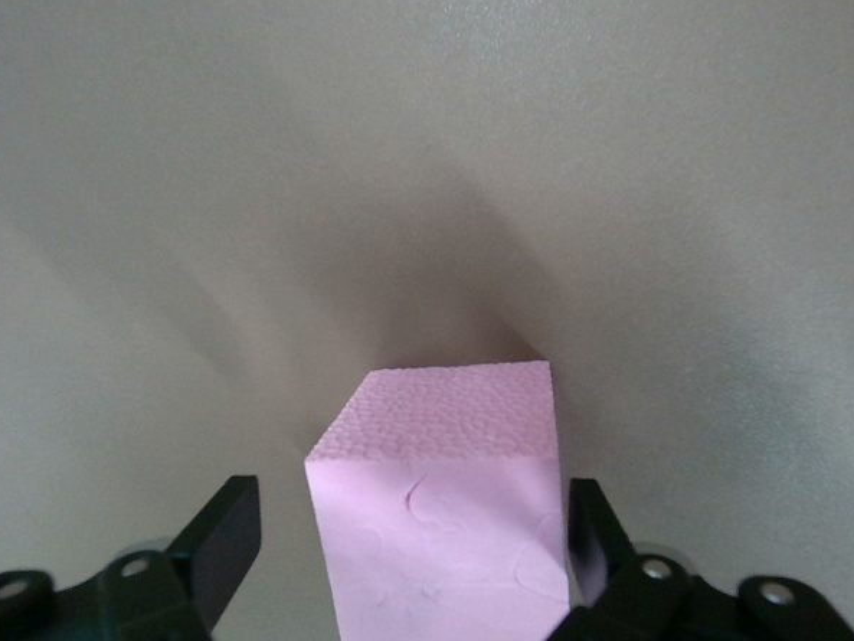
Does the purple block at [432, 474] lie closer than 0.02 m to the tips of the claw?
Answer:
no
